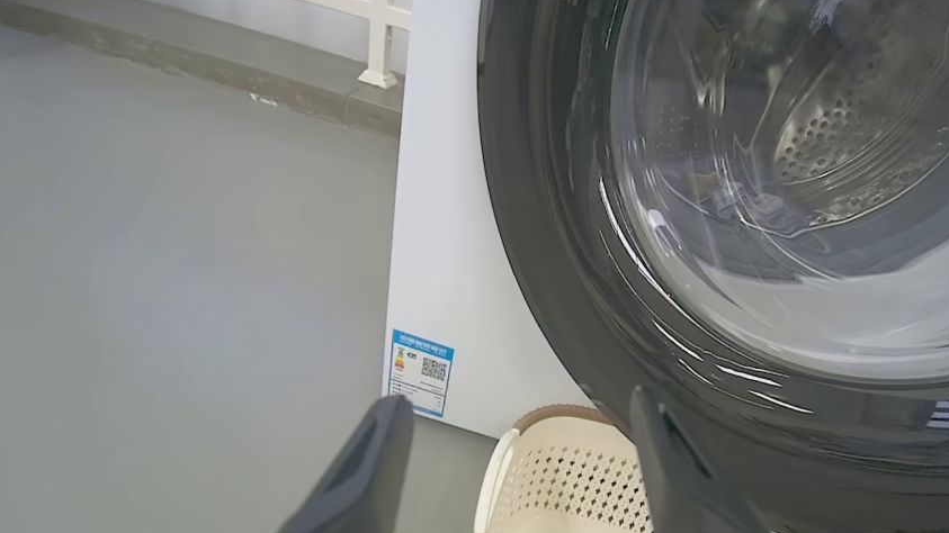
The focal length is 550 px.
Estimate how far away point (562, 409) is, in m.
0.517
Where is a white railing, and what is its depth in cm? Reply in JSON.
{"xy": [372, 7], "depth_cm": 100.5}
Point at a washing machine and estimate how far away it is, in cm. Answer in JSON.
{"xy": [826, 155], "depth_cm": 40.4}
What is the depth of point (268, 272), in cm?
76.3
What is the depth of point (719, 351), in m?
0.416
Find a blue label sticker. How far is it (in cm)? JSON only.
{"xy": [421, 361], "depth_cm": 55.9}
